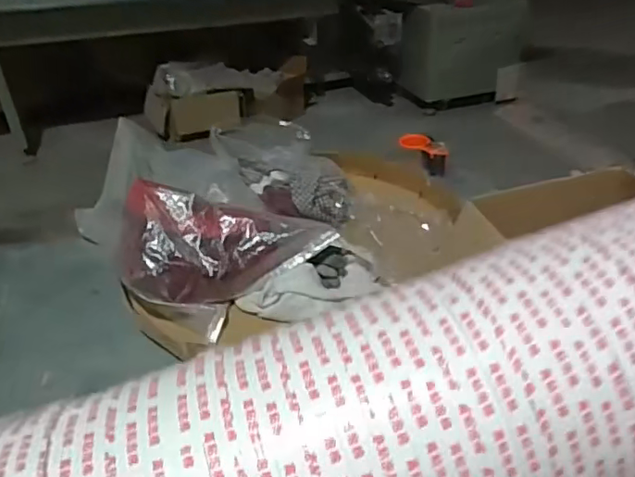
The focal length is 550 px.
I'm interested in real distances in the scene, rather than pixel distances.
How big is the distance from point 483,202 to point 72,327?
76.0cm

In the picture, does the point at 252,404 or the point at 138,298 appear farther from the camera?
the point at 138,298

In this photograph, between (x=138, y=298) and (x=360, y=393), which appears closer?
(x=360, y=393)

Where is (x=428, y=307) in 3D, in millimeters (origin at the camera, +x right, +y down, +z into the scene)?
(66, 41, 327)

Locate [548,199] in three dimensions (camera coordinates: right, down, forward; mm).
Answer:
(390, -66, 931)

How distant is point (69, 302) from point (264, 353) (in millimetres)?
811

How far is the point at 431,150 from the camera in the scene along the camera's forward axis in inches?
54.34

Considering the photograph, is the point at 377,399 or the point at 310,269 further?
the point at 310,269

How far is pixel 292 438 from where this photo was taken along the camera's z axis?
11.28 inches

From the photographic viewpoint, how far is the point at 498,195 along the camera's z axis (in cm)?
96.1

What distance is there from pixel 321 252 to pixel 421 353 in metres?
0.737

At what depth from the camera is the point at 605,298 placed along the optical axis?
30.8 centimetres

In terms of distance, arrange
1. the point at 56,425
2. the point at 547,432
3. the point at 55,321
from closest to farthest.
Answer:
the point at 547,432, the point at 56,425, the point at 55,321

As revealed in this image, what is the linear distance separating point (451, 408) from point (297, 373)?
3.35 inches

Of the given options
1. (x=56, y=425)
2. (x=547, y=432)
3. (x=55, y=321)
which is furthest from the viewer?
(x=55, y=321)

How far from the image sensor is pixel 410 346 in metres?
0.308

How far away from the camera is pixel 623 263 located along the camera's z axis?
1.051ft

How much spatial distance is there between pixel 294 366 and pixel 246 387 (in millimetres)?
29

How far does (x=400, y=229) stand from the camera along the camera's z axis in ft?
3.636

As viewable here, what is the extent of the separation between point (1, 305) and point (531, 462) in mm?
1032

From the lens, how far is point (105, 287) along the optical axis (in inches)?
40.92

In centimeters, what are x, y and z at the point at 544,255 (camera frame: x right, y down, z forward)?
(14.1, 1.0, 34.1)

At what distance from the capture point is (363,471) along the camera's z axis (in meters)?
0.279
